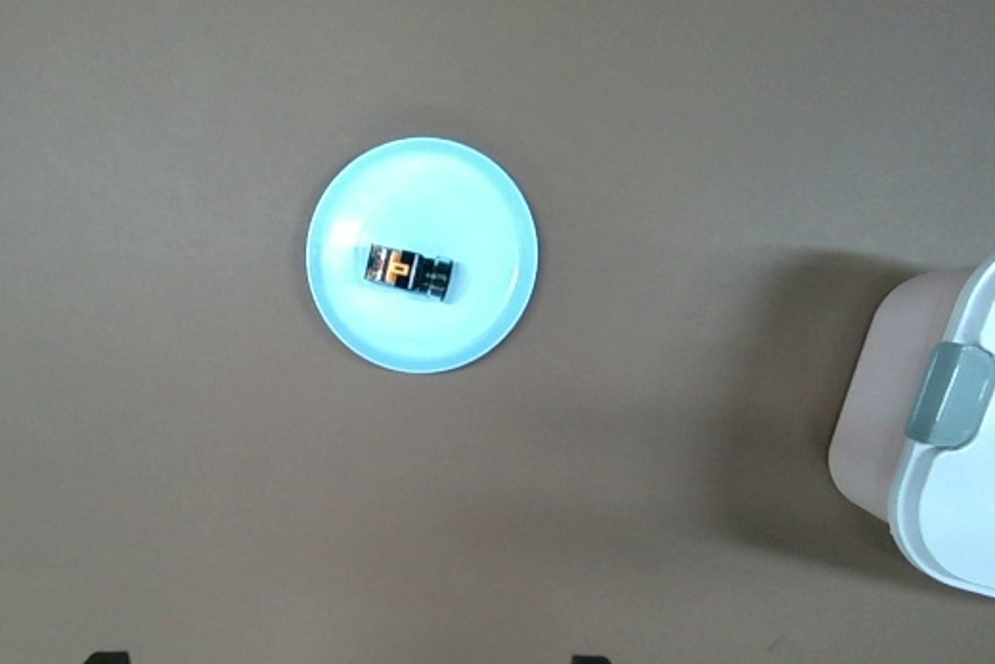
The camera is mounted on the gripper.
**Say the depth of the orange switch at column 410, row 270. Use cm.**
Roughly 58.3 cm.

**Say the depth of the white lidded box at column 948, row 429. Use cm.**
Roughly 46.3 cm.

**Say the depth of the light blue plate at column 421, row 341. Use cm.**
Roughly 61.8 cm.

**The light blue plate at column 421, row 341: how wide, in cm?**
It's about 18.6 cm across.

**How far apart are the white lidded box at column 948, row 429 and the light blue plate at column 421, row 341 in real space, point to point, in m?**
Best guess: 0.368 m.

